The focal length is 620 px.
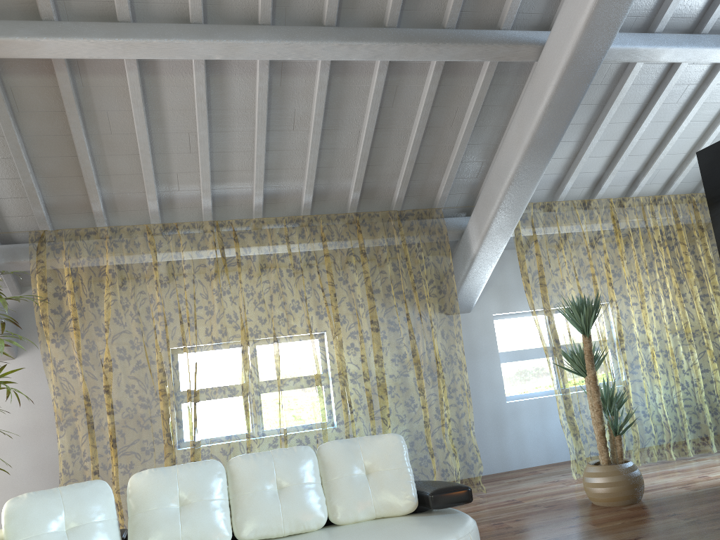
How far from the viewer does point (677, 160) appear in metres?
6.20

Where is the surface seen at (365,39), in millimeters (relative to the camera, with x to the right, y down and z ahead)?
(35, -1514, 4087)

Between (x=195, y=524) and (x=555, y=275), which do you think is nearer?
(x=195, y=524)

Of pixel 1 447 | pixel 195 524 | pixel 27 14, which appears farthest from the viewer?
pixel 1 447

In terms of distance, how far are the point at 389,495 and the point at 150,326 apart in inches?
345

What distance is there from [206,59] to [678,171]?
485cm

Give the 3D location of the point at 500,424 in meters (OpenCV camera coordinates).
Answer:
(1.45, 1.59, 6.43)

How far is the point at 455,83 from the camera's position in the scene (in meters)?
4.82

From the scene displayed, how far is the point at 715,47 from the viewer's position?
476 cm

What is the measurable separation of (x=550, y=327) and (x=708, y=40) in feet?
39.6

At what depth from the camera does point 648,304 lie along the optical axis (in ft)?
40.5

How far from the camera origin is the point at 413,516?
3185 millimetres

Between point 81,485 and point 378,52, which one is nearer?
point 81,485

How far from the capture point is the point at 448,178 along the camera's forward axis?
18.3 ft

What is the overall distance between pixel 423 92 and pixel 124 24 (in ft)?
7.15

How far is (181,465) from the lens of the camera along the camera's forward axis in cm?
317

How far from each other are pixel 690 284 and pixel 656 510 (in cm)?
1468

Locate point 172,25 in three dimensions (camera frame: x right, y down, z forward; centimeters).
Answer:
(-116, -151, 385)

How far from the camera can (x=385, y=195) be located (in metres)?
5.69

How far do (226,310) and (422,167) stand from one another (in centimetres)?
654

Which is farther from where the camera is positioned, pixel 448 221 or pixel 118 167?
pixel 448 221

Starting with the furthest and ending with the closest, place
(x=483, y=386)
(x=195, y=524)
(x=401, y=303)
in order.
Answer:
(x=401, y=303) → (x=483, y=386) → (x=195, y=524)

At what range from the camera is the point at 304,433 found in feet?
34.3
